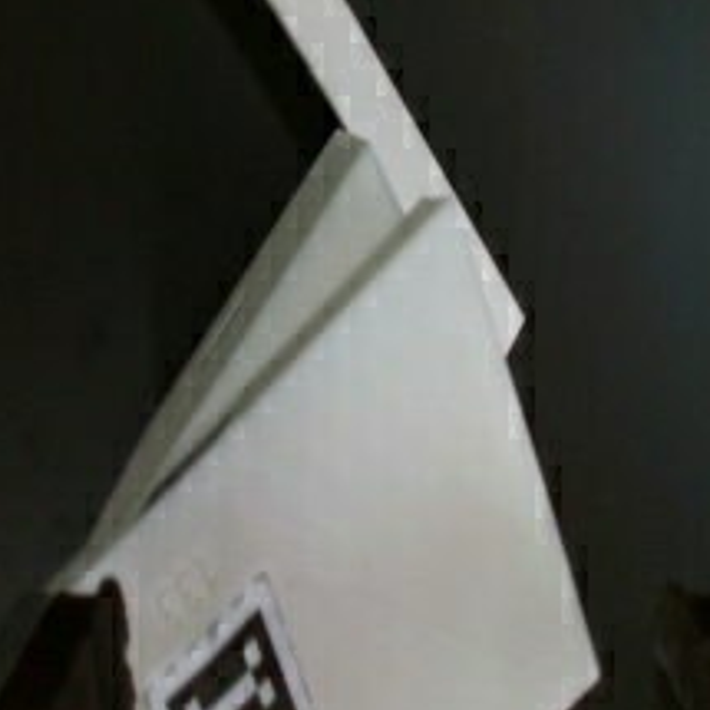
- camera-nearest of the point at x=662, y=338 and the point at x=480, y=579: the point at x=480, y=579
- camera-nearest of the point at x=4, y=318 and the point at x=368, y=516: the point at x=368, y=516
- camera-nearest of the point at x=470, y=520 and the point at x=639, y=615: the point at x=470, y=520
- the point at x=355, y=219 z distance from camera: 113 mm
- distance from the point at x=4, y=318 to the point at x=480, y=579: 241 mm
- the point at x=355, y=219–the point at x=368, y=516 distance: 40 mm
